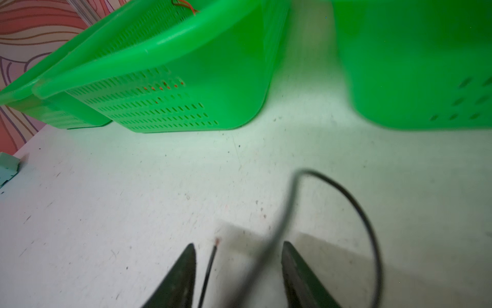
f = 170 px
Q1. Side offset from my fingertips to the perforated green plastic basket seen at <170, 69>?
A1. 0.040 m to the left

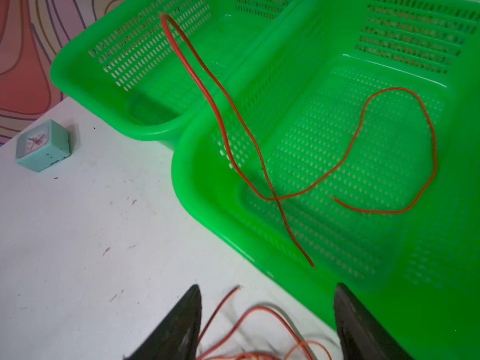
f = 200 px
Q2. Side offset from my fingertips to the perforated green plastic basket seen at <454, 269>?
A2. 0.142 m to the right

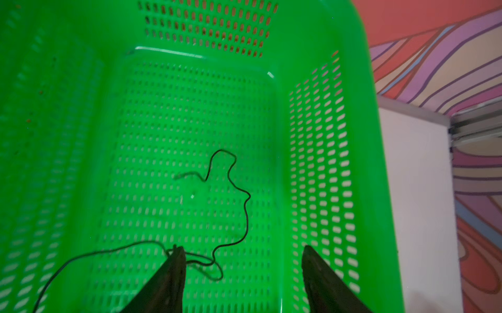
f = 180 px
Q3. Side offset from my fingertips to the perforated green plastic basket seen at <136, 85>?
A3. 0.114 m to the left

